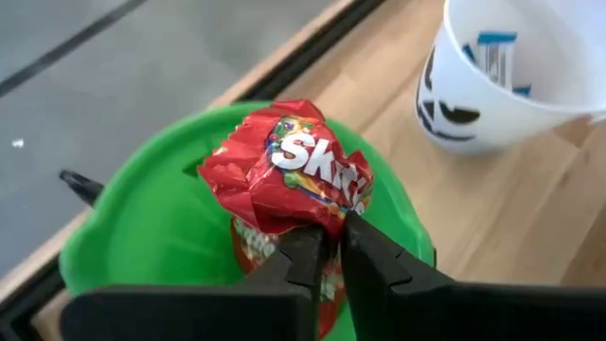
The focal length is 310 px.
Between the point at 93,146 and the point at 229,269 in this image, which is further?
the point at 93,146

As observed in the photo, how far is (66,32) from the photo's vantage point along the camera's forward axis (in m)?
1.444

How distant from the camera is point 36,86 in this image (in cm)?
133.5

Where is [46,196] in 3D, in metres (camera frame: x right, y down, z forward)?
(-0.993, 0.090, 1.167)

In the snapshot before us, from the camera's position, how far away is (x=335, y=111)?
1.075ft

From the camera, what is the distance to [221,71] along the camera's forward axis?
4.524 ft

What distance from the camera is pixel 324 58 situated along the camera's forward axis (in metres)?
0.351

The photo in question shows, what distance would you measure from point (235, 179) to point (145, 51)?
1601 mm

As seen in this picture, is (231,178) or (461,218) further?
(461,218)

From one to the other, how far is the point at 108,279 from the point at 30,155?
1476 millimetres

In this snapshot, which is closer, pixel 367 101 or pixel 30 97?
pixel 367 101

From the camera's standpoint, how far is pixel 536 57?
29.3cm

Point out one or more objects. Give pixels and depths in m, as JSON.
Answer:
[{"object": "green cup", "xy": [142, 227], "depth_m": 0.174}, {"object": "red candy packet", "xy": [289, 170], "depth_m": 0.098}]

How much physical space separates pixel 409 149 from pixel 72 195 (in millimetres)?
1325

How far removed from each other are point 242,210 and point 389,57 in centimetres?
31.8

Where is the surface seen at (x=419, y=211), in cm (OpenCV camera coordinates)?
(11.0, 3.7, 29.2)

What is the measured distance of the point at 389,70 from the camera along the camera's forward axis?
13.68 inches

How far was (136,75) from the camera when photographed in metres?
1.367
